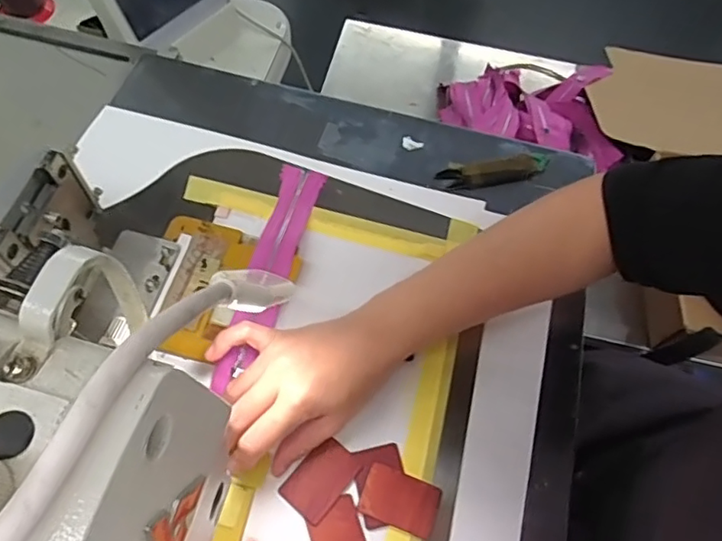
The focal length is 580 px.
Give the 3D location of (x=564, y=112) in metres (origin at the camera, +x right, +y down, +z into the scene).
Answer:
(0.309, -0.240, 0.877)

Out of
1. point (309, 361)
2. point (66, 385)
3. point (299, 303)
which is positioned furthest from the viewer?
point (299, 303)

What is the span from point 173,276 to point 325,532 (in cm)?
22.3

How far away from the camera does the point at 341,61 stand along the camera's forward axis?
36.98 inches

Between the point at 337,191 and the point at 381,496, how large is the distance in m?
0.255

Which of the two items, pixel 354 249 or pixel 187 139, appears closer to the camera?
pixel 354 249

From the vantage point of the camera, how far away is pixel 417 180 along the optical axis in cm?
52.2

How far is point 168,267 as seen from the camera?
1.495 ft

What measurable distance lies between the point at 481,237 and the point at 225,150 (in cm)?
25.0

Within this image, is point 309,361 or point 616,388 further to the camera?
point 616,388

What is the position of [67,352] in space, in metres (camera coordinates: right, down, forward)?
(-0.089, 0.025, 0.174)

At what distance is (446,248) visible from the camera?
489 millimetres

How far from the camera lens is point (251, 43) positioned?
2.486 ft

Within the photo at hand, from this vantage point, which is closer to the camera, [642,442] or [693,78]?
[642,442]

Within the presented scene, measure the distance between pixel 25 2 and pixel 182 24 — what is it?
23.4 cm

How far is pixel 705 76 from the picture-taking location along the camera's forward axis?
3.311ft

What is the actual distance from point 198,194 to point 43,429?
364mm

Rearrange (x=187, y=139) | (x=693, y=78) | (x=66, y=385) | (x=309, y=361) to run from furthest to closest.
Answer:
(x=693, y=78) → (x=187, y=139) → (x=309, y=361) → (x=66, y=385)

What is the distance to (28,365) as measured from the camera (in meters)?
0.168

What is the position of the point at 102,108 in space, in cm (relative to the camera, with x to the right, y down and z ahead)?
(-24.2, -15.2, 53.8)

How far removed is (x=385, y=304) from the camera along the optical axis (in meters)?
0.406

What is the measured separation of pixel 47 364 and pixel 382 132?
16.59 inches

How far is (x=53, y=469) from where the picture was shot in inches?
5.66
